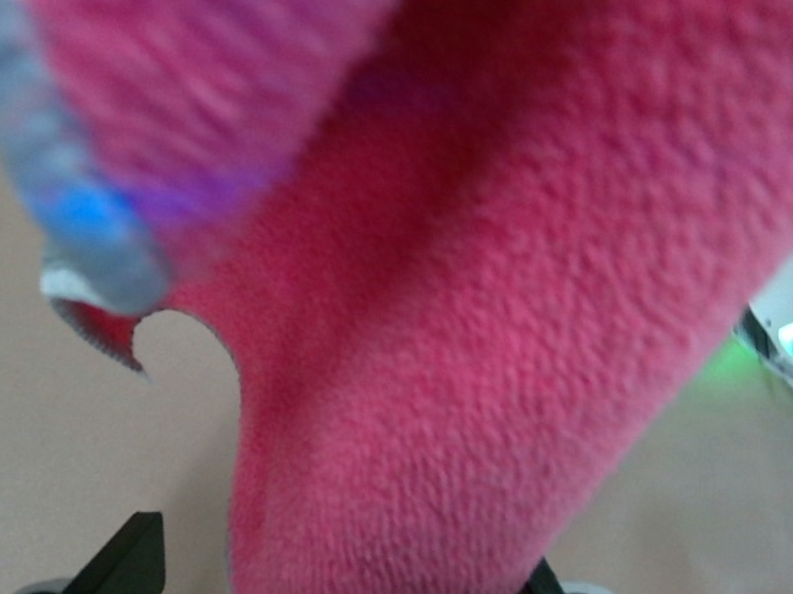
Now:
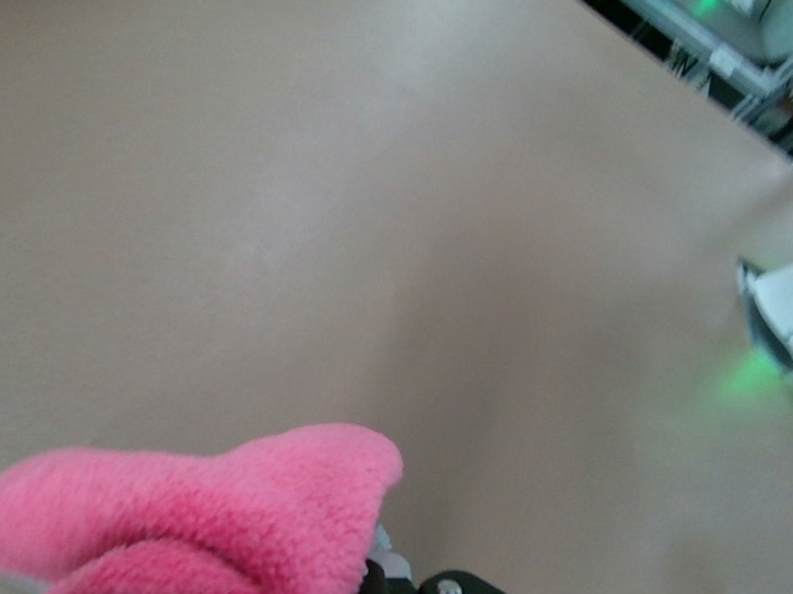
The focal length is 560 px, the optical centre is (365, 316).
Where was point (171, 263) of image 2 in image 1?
hidden
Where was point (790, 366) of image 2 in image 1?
[768, 355]
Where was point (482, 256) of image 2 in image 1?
hidden
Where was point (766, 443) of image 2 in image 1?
[740, 422]
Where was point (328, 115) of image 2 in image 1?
hidden
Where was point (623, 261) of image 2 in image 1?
hidden
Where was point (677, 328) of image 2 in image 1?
hidden
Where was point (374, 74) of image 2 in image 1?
hidden
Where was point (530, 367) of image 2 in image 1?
hidden
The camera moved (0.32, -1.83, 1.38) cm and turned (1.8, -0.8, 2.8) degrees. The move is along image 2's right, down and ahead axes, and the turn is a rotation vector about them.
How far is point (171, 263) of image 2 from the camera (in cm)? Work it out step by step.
Match in image 1: hidden, so can't triangulate
Depth ≈ 36.7 cm
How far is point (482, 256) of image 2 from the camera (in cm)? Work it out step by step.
Match in image 1: hidden, so can't triangulate
Depth ≈ 51.3 cm
